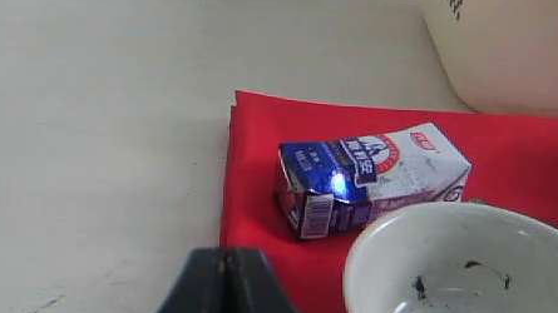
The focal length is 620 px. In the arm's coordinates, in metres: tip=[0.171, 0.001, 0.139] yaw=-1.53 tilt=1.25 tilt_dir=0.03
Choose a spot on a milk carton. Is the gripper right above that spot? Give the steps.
Milk carton: pixel (371, 179)
Going straight down, the gripper lands: below the image
Gap right in the image ≈ 0.083 m
Gap up in the image ≈ 0.178 m
Image right, in the arm's axes = (cos(yaw), sin(yaw)) = (cos(-1.53), sin(-1.53)) = (0.041, -0.999)
Image up, in the arm's axes = (-sin(yaw), cos(yaw)) = (0.999, 0.041)
Move = gap right × image right + gap up × image up = 0.083 × (0.041, -0.999) + 0.178 × (0.999, 0.041) = (0.181, -0.076) m
Goal = tip + move = (0.171, 0.001) + (0.181, -0.076) = (0.352, -0.075) m
Length of the move = √(0.181² + (-0.076)²) = 0.196 m
Lined up (within 0.02 m)? 0.196 ≥ 0.02, so no
